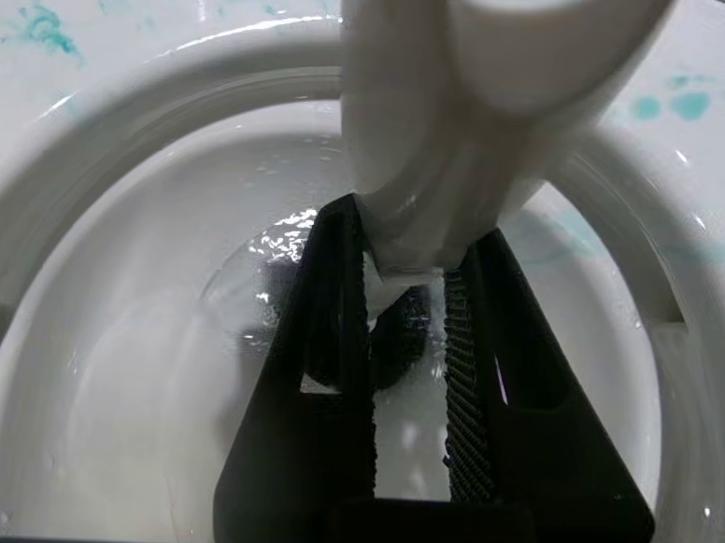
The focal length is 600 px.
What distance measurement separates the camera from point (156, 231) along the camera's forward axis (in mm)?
267

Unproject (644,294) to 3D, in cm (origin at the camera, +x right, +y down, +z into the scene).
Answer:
(11.6, 0.9, 25.1)

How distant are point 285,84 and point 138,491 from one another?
0.23 metres

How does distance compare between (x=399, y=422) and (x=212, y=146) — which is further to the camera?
(x=399, y=422)

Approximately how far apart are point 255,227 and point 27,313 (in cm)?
11.5

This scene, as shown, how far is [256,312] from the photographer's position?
350 millimetres

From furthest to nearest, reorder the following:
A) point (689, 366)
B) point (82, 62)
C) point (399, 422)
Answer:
point (399, 422) → point (689, 366) → point (82, 62)

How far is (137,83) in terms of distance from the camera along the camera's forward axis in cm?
18.8

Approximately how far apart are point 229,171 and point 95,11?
9.4cm

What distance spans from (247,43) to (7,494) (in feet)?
0.71

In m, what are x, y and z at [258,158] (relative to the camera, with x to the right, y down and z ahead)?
(-0.047, -0.051, 0.266)

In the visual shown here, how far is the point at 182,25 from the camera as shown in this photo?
184mm

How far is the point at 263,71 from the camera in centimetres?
21.0

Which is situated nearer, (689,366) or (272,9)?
(272,9)

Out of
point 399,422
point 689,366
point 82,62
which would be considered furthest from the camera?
point 399,422

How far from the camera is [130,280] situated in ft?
0.91

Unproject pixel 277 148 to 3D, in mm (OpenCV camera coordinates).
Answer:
(-38, -55, 264)

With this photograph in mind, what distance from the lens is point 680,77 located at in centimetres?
19.1

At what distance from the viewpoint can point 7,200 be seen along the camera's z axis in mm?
188

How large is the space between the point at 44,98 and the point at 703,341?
23.7 centimetres

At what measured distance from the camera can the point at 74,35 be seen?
18.2cm

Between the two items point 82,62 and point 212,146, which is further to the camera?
point 212,146

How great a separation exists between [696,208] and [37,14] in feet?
0.71
